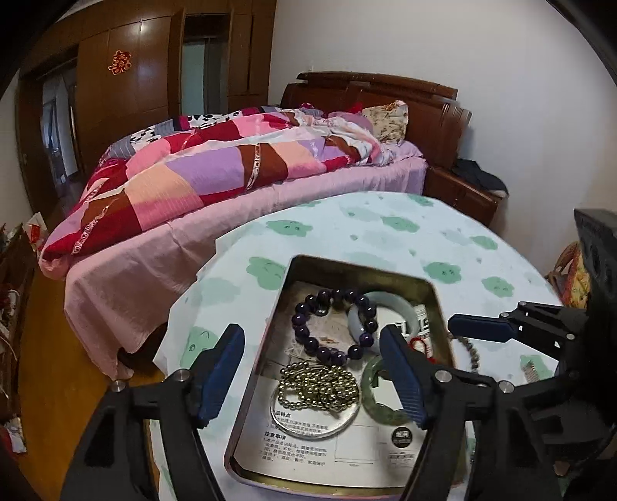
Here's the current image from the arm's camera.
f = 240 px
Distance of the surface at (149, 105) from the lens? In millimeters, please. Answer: around 1787 millimeters
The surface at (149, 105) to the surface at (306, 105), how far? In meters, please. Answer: around 1.861 meters
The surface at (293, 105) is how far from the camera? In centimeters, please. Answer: around 214.0 centimeters
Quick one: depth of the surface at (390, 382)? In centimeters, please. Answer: around 17.8 centimeters
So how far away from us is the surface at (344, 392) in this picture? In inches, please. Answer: around 6.2 inches
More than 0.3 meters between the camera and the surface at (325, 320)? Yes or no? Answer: no
